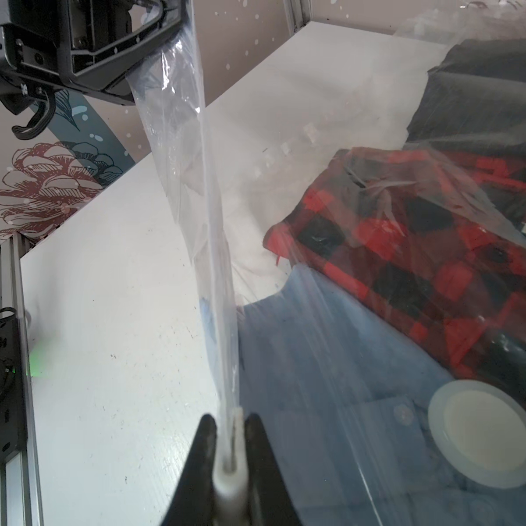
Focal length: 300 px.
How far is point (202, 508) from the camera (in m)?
0.06
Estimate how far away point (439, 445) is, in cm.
18.6
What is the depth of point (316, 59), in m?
0.50
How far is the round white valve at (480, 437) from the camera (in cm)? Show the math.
Actual span ≈ 5.5 cm
Edges: (453, 466), (516, 402)
Apparent span = √((516 - 453)² + (466 - 402)²) = 90 px
Depth = focal length × actual span / apparent span = 300 × 5.5 / 90 = 18.3 cm
